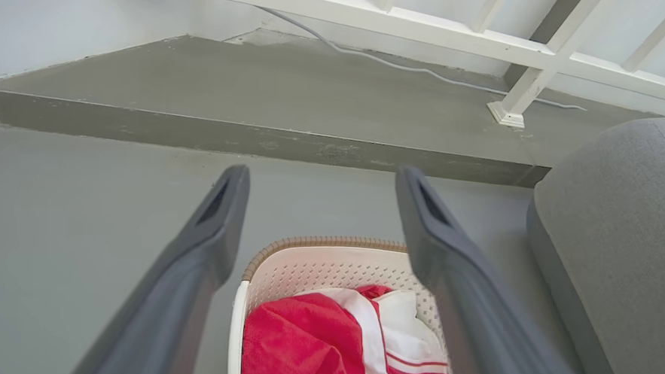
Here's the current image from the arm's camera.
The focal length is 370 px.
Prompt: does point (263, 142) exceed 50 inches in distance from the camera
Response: No.

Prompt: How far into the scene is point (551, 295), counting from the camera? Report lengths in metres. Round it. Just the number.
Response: 0.63

